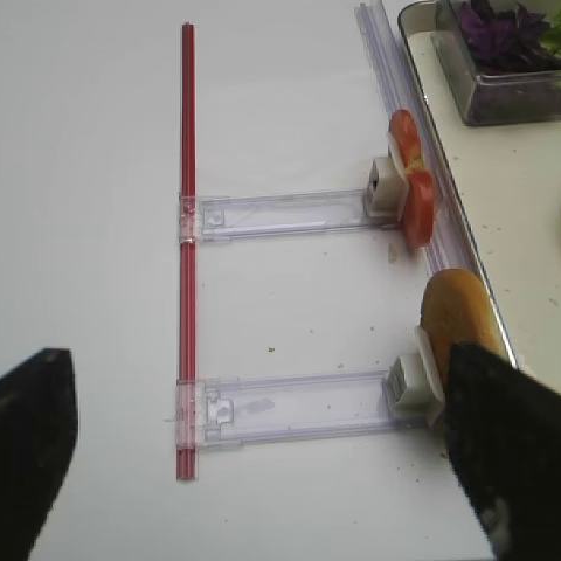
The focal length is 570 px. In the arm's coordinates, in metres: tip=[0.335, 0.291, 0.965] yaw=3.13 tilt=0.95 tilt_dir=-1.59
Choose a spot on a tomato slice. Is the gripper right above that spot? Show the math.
Tomato slice: at (417, 216)
Where the gripper would land: (255, 531)
Gap right in the image: about 0.098 m
Gap up in the image: about 0.162 m
Image right, in the arm's axes = (cos(yaw), sin(yaw)) = (cos(3.13), sin(3.13)) = (-1.000, 0.012)
Image up, in the arm's axes = (-sin(yaw), cos(yaw)) = (-0.012, -1.000)
Move = gap right * image right + gap up * image up = 0.098 * (-1.000, 0.012) + 0.162 * (-0.012, -1.000) = (-0.100, -0.161) m
Target = tip + move = (0.335, 0.291) + (-0.100, -0.161) = (0.235, 0.130) m
Length of the move = sqrt((-0.100)^2 + (-0.161)^2) = 0.190 m
Lined up (within 0.02 m)? 0.190 >= 0.02, so no
